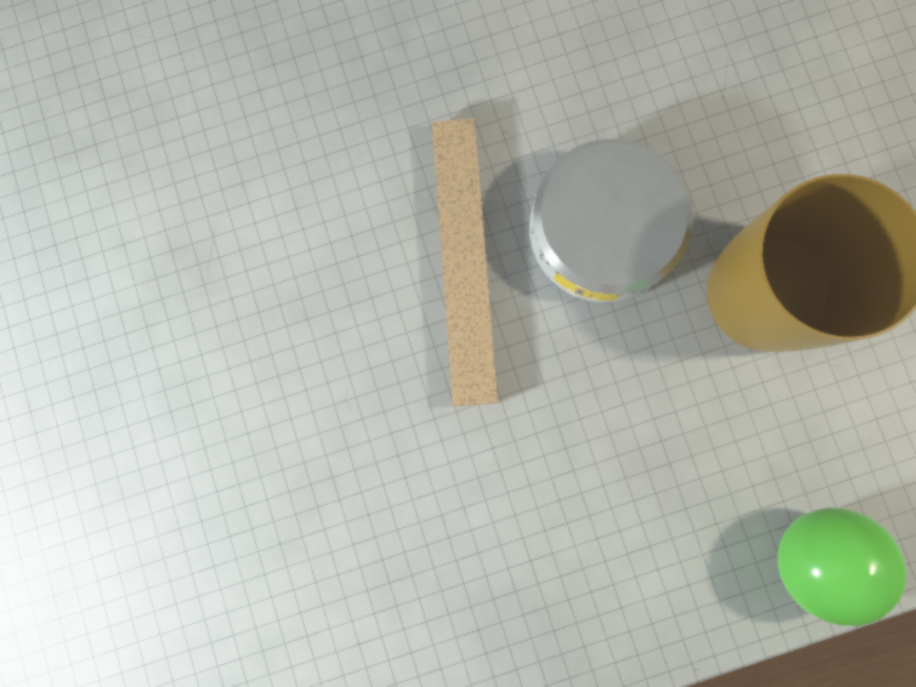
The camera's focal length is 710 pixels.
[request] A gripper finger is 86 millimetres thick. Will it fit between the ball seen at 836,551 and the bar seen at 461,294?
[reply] Yep
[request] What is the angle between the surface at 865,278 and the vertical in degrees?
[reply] 3
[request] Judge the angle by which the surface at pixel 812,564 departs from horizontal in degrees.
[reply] 51
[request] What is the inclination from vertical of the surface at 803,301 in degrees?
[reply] 90
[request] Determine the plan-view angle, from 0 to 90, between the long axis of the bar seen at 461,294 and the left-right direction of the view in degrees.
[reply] 86
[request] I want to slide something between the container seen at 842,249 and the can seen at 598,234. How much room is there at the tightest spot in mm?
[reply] 19
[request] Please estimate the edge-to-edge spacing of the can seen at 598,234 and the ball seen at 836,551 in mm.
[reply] 141
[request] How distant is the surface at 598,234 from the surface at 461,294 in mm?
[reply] 81
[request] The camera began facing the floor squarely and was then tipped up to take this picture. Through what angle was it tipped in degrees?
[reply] 7
